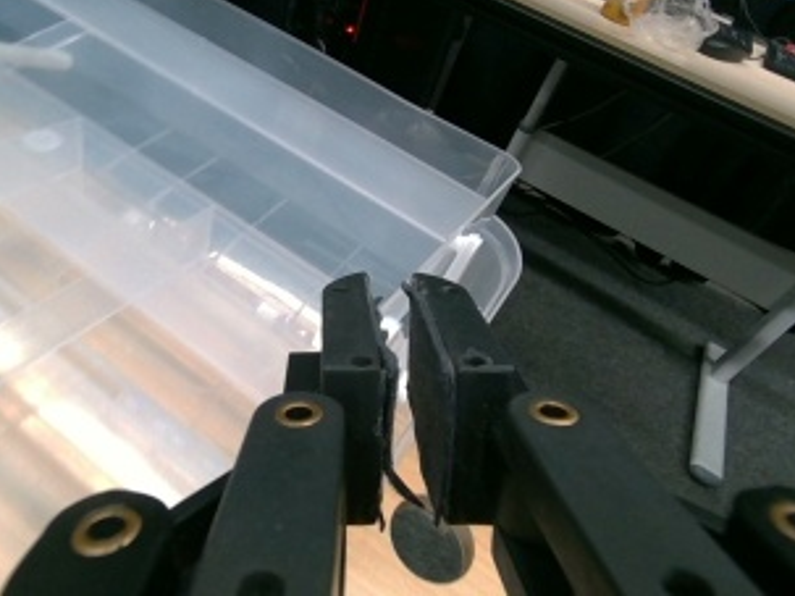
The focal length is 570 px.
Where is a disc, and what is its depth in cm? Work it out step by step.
Position in the image: (431, 542)
Edges: (389, 528), (470, 565)
Size in pixels = √((470 - 389)² + (565 - 528)²) = 89 px
Physical size ≈ 4.8 cm
Distance from the camera = focal length × physical size / size in pixels = 570 × 4.8 / 89 = 30.7 cm
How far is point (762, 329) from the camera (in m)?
1.359
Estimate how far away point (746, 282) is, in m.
1.348
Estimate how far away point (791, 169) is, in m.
0.755
